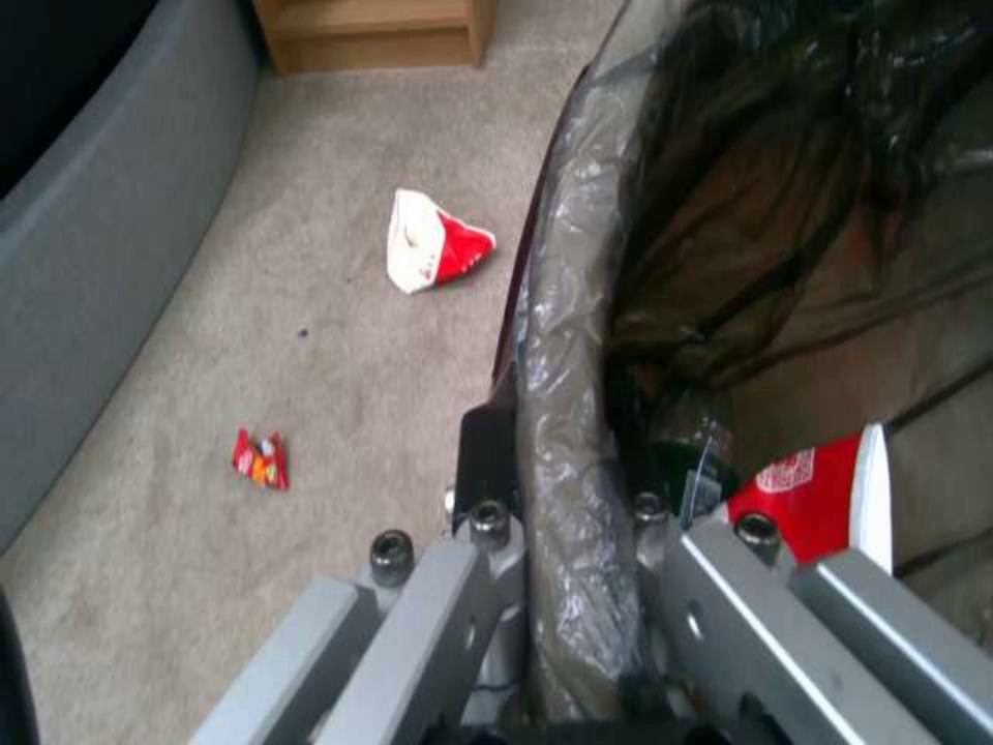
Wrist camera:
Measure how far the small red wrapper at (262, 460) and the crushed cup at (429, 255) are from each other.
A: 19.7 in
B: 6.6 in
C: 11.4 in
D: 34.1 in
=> C
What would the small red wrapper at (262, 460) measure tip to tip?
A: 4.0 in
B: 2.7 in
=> B
